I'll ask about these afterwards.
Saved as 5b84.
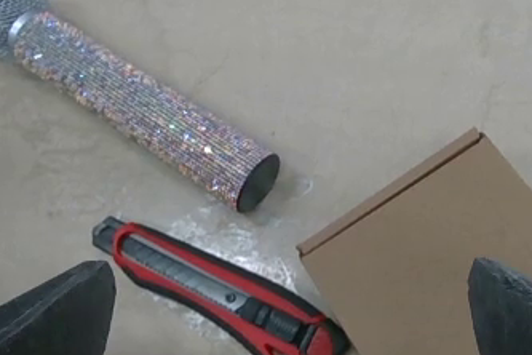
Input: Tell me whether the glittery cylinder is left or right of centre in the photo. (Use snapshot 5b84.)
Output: left
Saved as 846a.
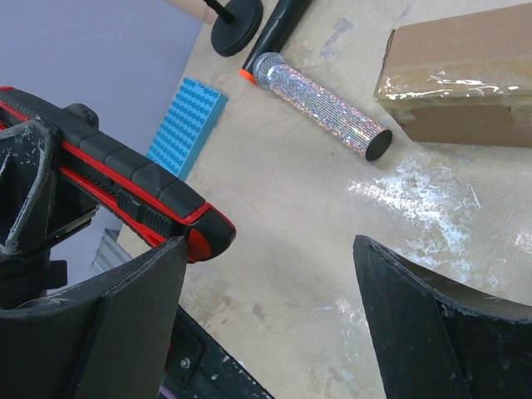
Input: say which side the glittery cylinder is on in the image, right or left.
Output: right
